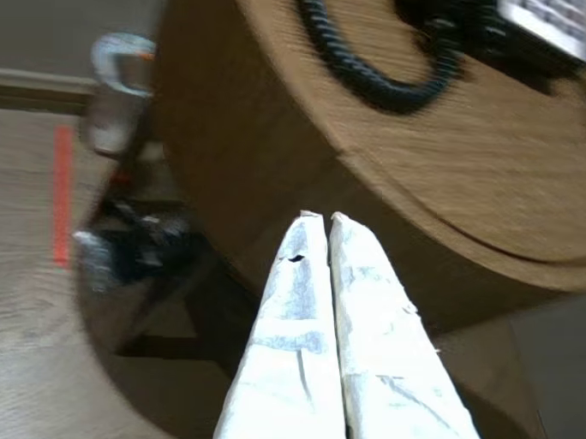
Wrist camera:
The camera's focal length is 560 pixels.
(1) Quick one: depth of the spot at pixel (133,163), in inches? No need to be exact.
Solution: 28 inches
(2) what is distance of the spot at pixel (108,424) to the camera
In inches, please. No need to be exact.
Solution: 28 inches
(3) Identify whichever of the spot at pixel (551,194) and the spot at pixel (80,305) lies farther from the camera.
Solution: the spot at pixel (80,305)
